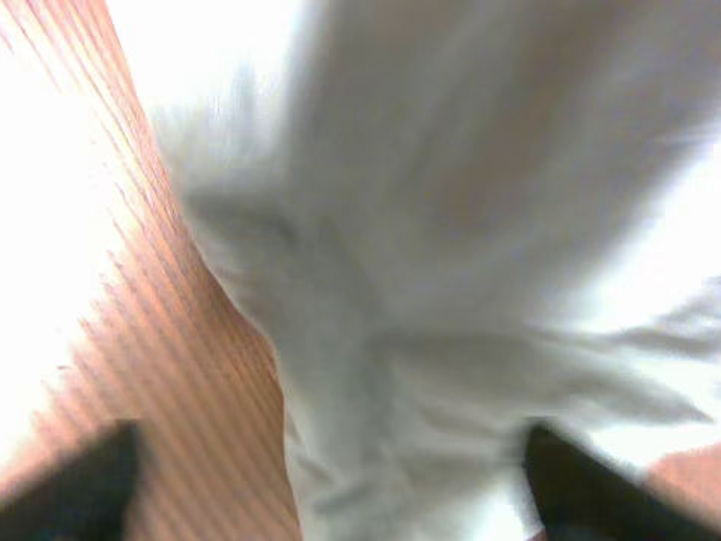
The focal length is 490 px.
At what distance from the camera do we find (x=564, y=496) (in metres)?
0.084

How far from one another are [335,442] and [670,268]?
0.445ft

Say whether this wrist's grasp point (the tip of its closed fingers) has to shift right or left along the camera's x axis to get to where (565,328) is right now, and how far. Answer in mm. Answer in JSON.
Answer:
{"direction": "right", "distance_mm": 79}

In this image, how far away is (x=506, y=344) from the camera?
0.171 meters

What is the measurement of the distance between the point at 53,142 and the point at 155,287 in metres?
0.049

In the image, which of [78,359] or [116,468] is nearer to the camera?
[116,468]

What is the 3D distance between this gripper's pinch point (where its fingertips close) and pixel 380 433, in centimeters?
7.4

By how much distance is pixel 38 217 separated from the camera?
0.422ft

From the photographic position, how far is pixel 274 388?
17.8 centimetres

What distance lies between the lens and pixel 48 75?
0.118 m

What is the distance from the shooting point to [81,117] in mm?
124

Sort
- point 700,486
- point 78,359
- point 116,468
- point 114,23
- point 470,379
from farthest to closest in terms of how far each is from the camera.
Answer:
point 700,486 > point 470,379 > point 78,359 > point 114,23 > point 116,468

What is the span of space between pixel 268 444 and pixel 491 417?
8.4cm

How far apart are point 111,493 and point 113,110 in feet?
0.314

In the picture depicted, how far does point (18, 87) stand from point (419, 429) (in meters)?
0.155

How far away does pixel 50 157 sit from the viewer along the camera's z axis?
125 mm

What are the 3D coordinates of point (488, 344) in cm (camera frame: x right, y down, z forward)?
(4.3, 2.5, 16.7)

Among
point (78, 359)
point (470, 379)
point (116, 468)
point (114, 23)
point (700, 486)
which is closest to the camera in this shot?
point (116, 468)

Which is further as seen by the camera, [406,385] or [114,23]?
[406,385]

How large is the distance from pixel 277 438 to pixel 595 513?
0.132m

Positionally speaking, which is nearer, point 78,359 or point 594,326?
point 78,359

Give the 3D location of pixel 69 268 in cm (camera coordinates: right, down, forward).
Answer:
(-8.4, -0.1, 13.6)

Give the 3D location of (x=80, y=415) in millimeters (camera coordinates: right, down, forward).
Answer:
(-92, 47, 153)

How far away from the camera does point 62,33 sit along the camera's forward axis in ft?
0.381

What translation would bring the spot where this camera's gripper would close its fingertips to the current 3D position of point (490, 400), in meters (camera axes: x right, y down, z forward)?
(0.051, 0.011, 0.077)

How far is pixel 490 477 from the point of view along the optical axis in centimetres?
17.9

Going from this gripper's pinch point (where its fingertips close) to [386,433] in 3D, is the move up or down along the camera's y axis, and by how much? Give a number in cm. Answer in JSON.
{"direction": "down", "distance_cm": 2.1}
